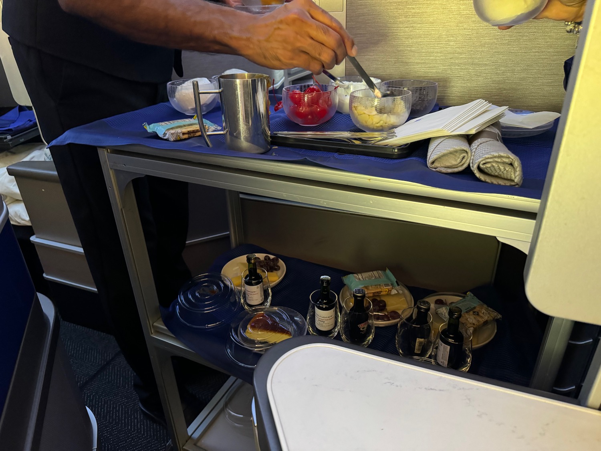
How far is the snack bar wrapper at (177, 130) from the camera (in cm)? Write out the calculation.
Edges: (148, 132), (214, 124)
Actual size ≈ 11.8 cm
Size in the image = √((214 − 148)² + (132 − 124)²) = 66 px
Focal length ≈ 410 px
Depth = focal length × actual size ÷ size in the image = 410 × 11.8 ÷ 66 = 73.3 cm
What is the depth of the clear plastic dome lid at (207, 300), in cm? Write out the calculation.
Edges: (177, 300), (239, 300)
Actual size ≈ 15.5 cm
Size in the image = 239 − 177 = 62 px
Depth = focal length × actual size ÷ size in the image = 410 × 15.5 ÷ 62 = 102.5 cm
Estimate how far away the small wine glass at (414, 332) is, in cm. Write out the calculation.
Edges: (419, 300), (419, 357)
Actual size ≈ 11.5 cm
Size in the image = 357 − 300 = 57 px
Depth = focal length × actual size ÷ size in the image = 410 × 11.5 ÷ 57 = 82.7 cm
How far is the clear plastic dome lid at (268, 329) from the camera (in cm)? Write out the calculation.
Edges: (233, 340), (298, 312)
Actual size ≈ 15.8 cm
Size in the image = √((298 − 233)² + (340 − 312)²) = 71 px
Depth = focal length × actual size ÷ size in the image = 410 × 15.8 ÷ 71 = 91.2 cm
